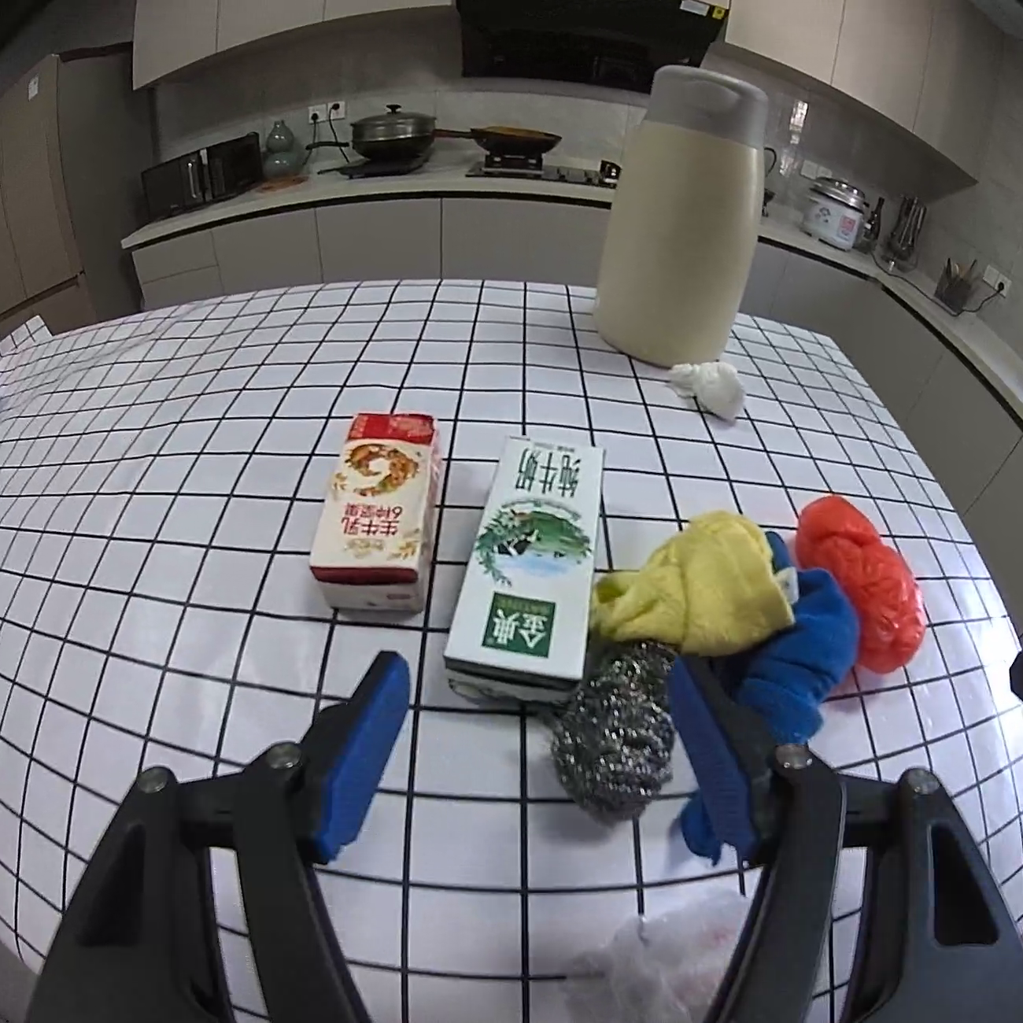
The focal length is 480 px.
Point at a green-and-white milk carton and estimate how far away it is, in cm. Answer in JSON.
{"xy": [528, 563], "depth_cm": 20.4}
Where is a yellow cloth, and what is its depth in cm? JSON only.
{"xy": [694, 587], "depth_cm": 18.4}
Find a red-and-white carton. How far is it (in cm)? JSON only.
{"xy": [379, 518], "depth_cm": 21.8}
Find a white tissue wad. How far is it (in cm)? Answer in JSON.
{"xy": [709, 386], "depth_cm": 33.7}
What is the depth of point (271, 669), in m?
0.197
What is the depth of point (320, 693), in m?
0.194
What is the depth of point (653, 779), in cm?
15.1
